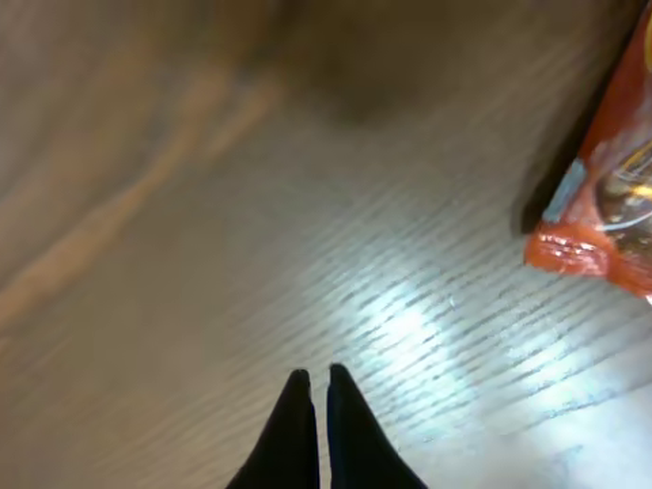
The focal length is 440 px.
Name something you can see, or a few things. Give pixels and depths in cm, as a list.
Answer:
- table [121,245]: 18.2 cm
- orange snack packet [637,150]: 13.0 cm

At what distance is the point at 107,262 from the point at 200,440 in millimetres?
100

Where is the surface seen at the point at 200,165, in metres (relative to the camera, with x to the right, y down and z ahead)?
(-0.048, -0.030, 0.164)

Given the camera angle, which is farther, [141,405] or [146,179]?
[141,405]

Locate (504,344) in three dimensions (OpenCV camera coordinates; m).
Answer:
(0.069, 0.039, 0.173)

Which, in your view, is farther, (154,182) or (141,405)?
(141,405)

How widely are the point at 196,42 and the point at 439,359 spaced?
0.150 m

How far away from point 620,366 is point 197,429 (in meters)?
0.186

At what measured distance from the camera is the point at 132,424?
221mm

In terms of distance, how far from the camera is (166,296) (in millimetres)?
189

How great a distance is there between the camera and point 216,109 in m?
0.156

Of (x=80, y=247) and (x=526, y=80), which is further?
(x=80, y=247)

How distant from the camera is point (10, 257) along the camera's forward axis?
19.4 cm

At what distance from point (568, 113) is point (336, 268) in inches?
3.68

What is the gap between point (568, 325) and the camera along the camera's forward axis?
166 millimetres

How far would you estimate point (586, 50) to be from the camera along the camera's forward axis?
13.4cm

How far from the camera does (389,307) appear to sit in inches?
6.88

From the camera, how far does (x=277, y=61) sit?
0.147 m
